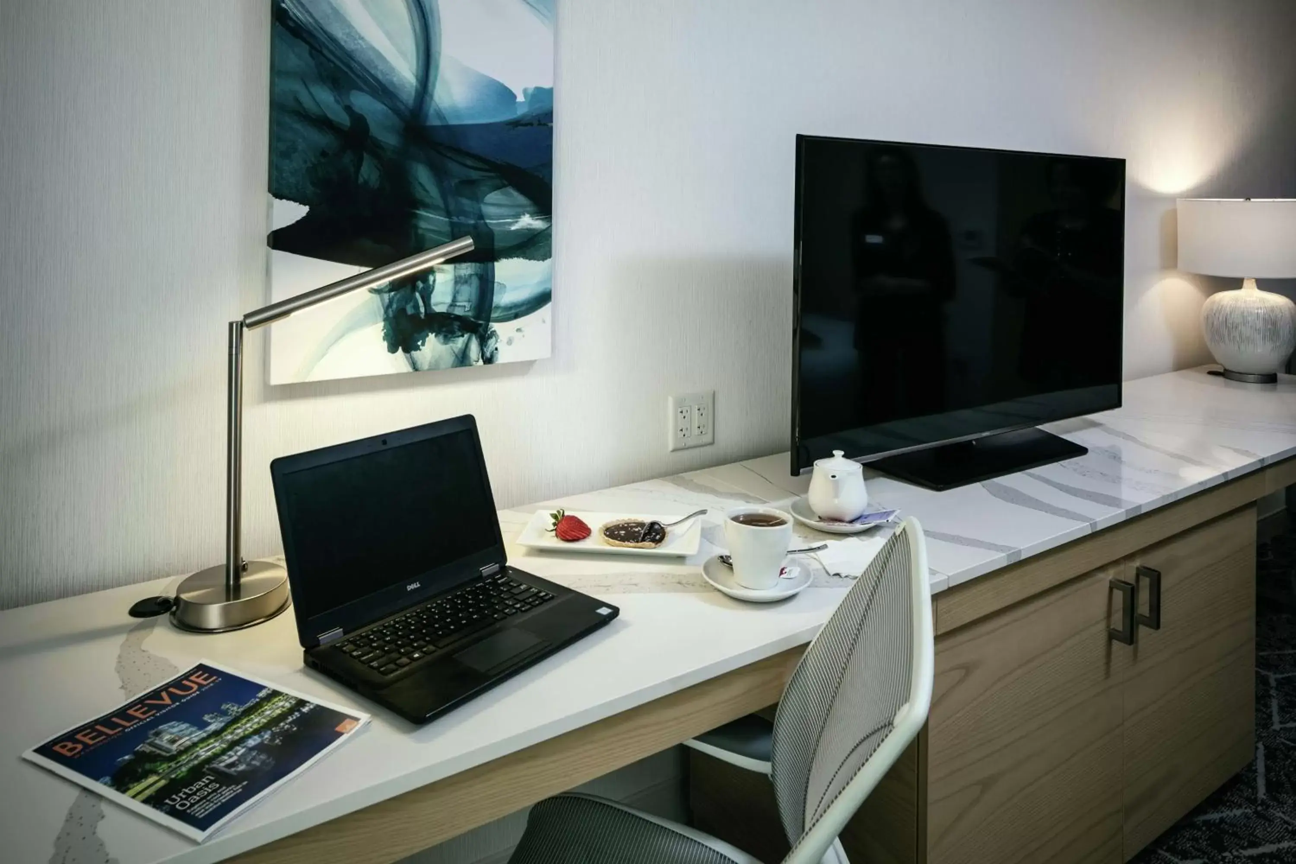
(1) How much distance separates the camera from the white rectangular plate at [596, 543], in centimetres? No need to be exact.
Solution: Depth: 173 cm.
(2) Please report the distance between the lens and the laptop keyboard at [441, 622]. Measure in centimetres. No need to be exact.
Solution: Roughly 147 cm.
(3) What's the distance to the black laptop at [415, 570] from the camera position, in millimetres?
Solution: 1526 mm from the camera.
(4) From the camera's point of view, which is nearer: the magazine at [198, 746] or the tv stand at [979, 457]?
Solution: Pretty sure it's the magazine.
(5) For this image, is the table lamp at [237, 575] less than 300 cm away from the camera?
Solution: Yes
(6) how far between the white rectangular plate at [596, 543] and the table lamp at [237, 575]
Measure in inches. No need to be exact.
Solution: The distance is about 18 in.
